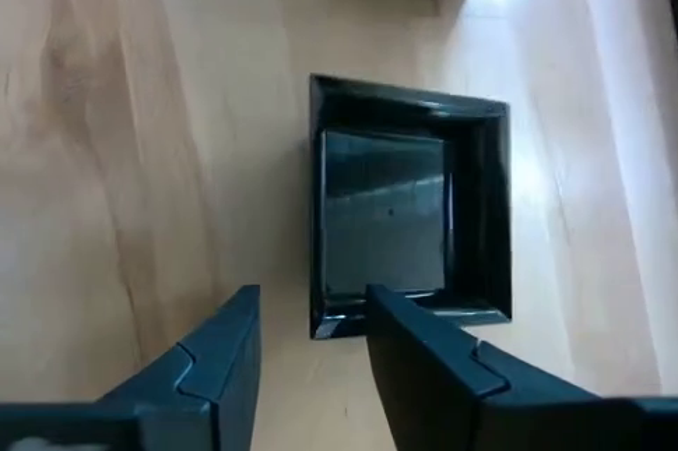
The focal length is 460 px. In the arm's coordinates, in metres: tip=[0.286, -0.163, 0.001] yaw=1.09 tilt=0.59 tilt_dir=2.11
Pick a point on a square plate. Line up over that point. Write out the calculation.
Square plate: pixel (408, 144)
Going straight down, the gripper lands at: (324, 308)
Gap right in the image: about 0.029 m
Gap up in the image: about 0.047 m
Image right, in the arm's axes = (cos(yaw), sin(yaw)) = (cos(1.09), sin(1.09)) = (0.462, 0.887)
Image up, in the arm's axes = (-sin(yaw), cos(yaw)) = (-0.887, 0.462)
Move = gap right * image right + gap up * image up = 0.029 * (0.462, 0.887) + 0.047 * (-0.887, 0.462) = (-0.028, 0.047) m
New position = tip + move = (0.286, -0.163) + (-0.028, 0.047) = (0.258, -0.116) m
Distance to move = sqrt((-0.028)^2 + 0.047^2) = 0.055 m
Already lined up (within 0.02 m)? 0.055 >= 0.02, so no
